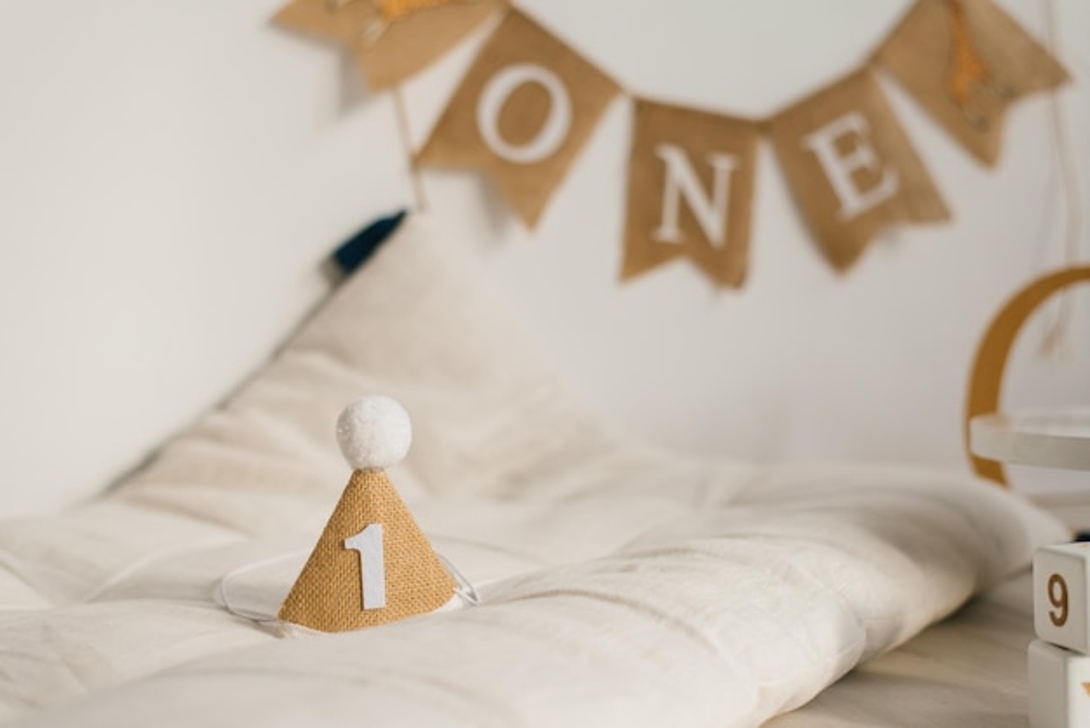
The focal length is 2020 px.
Guess how far the burlap pennant flag seen at x=521, y=114 is from the lens. [feet] Just the number.
Answer: 6
Compute the depth of the white letter on flag seen at x=850, y=164 in camera coordinates. [feet] Just the number.
Answer: 7
For this photo, is the hanging twine string seen at x=410, y=148 or the burlap cone hat seen at x=370, y=537 closer to the camera?
Answer: burlap cone hat
Is the white pom pom less than 6 ft away from where the picture was taken? (Y/N)
Answer: Y
Which lies at a shorter distance from the camera: the surface at x=246, y=225 or the surface at x=852, y=171?
Answer: surface at x=246, y=225
Say the depth of the surface at x=1040, y=483. [feet] Just the number.
Answer: 7
Could you estimate how far the surface at x=430, y=166 is from the camera (feet)? Just the number.
Answer: 6
